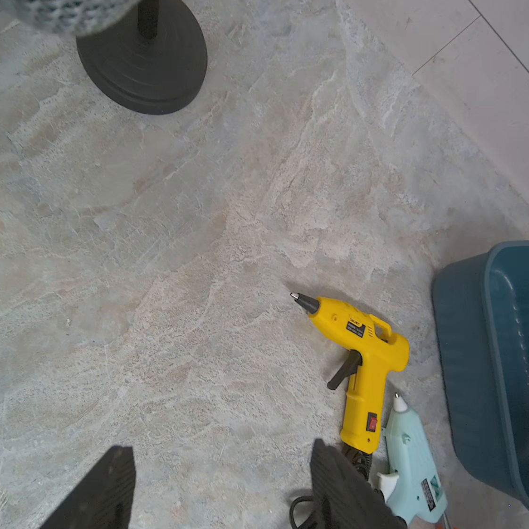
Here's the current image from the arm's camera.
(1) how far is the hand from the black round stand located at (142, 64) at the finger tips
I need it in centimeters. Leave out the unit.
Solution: 28.1
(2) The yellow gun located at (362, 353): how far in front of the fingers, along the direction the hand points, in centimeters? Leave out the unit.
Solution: 17.2
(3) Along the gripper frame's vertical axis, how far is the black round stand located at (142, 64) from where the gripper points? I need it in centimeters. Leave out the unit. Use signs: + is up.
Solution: 11.7
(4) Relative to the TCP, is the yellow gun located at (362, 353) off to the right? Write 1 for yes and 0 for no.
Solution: 1
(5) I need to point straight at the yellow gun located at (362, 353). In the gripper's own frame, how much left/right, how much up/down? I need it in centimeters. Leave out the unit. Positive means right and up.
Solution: 13.0, -10.7
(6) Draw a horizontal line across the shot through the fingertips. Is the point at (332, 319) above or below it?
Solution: above
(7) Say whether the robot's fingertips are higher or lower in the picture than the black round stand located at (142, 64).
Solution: lower
